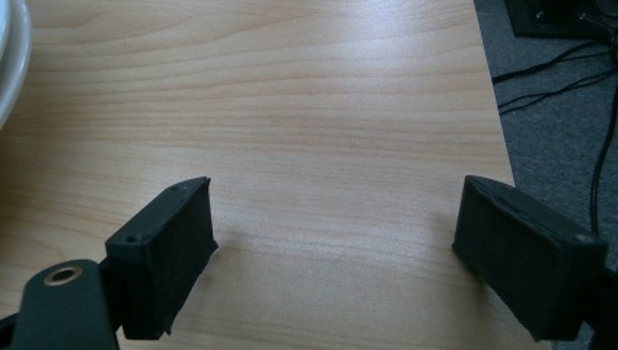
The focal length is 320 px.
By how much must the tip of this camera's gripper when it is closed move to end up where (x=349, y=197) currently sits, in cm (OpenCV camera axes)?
(0.6, 0.2, 0.3)

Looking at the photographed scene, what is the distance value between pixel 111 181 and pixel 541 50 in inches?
54.21

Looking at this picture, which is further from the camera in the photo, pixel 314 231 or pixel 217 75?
pixel 217 75

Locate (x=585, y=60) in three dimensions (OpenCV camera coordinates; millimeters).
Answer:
(927, -382, 1054)

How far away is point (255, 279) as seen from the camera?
0.103 metres

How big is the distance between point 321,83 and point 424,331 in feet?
0.344

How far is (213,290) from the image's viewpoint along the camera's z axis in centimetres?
10.2

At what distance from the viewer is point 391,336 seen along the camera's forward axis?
93mm

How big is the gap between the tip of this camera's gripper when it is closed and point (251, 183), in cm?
3.2

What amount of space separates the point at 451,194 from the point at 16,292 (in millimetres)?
151

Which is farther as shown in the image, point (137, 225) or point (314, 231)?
point (314, 231)

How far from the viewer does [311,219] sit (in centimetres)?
11.2

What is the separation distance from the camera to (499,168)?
0.387ft

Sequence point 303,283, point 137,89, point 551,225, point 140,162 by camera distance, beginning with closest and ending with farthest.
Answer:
1. point 551,225
2. point 303,283
3. point 140,162
4. point 137,89

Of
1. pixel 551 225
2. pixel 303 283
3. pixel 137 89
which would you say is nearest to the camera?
pixel 551 225

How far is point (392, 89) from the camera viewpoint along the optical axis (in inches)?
5.50

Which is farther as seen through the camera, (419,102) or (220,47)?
(220,47)

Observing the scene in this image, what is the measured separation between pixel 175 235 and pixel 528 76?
1.268 meters

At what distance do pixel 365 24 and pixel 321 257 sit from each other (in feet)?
0.399

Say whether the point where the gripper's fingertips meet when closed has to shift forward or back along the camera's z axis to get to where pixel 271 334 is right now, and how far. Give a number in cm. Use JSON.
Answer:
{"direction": "back", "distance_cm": 1.7}

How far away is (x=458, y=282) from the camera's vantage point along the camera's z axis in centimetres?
9.9

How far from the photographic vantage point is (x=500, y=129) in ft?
0.415

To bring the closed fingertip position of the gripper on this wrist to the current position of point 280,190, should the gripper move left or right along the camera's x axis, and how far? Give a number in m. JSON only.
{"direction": "left", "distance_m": 0.019}

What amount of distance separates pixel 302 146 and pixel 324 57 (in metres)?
0.052

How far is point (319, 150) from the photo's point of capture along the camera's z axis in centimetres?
12.6

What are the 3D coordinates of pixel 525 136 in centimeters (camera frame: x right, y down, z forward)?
(63.7, -11.3, 92.3)

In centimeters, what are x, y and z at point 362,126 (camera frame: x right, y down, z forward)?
(2.2, -2.0, 13.1)
